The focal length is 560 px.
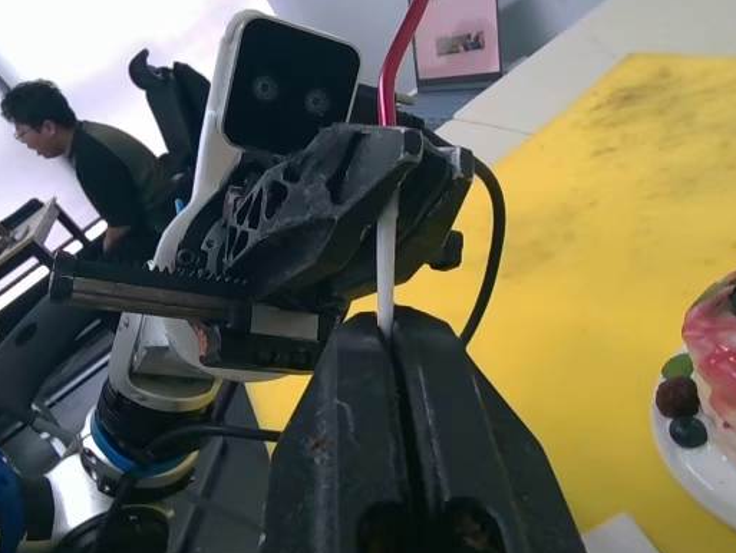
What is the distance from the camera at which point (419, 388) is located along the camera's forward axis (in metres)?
0.072

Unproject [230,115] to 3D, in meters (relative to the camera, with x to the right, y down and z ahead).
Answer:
(-0.045, -0.052, 0.177)

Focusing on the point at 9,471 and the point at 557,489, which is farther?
the point at 9,471

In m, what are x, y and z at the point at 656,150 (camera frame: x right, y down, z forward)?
(0.222, -0.098, 0.441)

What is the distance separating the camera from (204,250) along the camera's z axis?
174 mm

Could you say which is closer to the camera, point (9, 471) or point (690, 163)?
point (9, 471)

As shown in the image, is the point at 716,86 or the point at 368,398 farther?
the point at 716,86

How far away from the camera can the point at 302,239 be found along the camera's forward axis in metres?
0.111

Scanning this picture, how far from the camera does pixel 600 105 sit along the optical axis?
539mm

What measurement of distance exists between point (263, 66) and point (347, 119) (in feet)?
0.108

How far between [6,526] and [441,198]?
0.959 feet

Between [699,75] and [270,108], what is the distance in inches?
17.94

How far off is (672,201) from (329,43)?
30.0 cm

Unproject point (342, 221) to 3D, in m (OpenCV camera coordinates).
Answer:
(-0.005, -0.009, 0.097)

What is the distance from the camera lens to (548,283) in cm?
38.9

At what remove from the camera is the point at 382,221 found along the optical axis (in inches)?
3.69

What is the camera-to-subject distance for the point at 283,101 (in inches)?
7.10

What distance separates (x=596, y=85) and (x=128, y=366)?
51.9cm

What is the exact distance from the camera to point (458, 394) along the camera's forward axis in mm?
71

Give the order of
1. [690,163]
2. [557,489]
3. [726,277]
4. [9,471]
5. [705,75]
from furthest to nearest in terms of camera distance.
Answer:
[705,75], [690,163], [9,471], [726,277], [557,489]

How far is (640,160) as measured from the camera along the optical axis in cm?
44.1

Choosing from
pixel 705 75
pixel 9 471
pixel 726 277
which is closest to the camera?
pixel 726 277

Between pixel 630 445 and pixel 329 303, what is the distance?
196 millimetres
